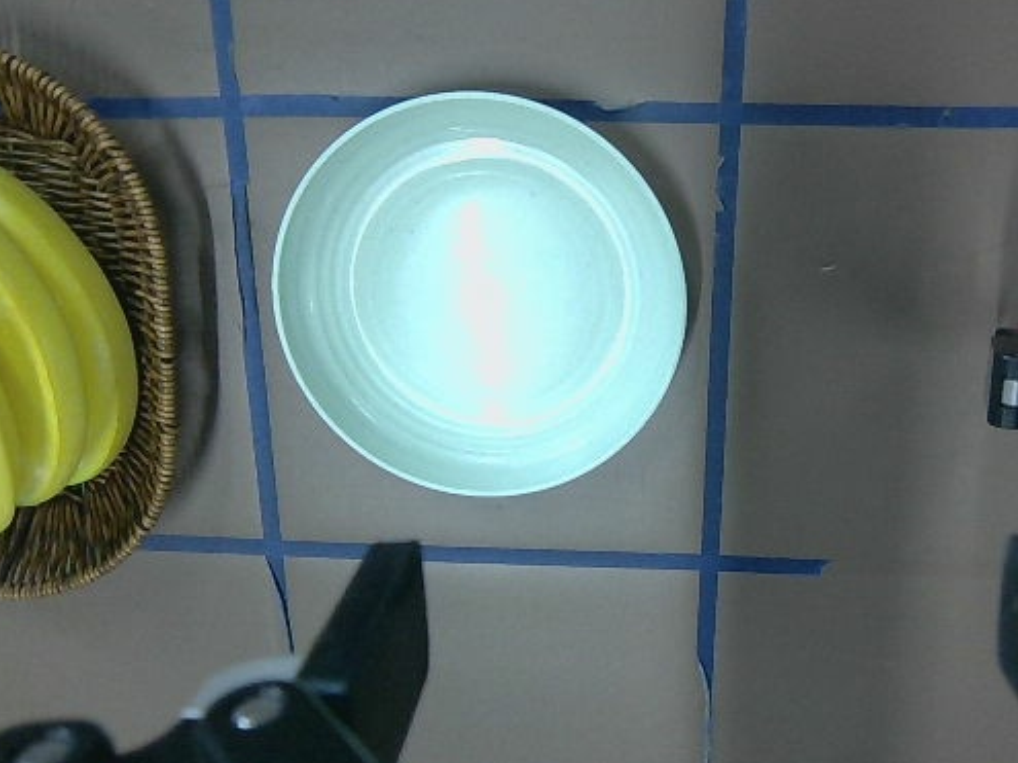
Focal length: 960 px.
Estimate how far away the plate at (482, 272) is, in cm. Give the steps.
Physical size ≈ 19.7 cm
Edges: (274, 294), (685, 294)
Apparent size = 685 - 274 = 411 px
Depth = focal length * physical size / apparent size = 960 * 19.7 / 411 = 46.0 cm
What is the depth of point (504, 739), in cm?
55.4
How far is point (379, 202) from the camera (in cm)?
46.0
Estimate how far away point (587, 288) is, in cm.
46.9
